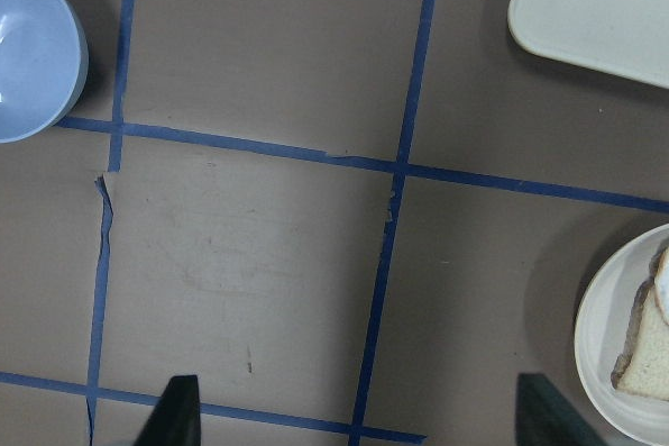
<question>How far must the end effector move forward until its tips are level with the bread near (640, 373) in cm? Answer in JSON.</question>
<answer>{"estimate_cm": 26.6}</answer>
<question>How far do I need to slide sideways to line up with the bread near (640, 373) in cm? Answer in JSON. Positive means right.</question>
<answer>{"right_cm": 26.1}</answer>
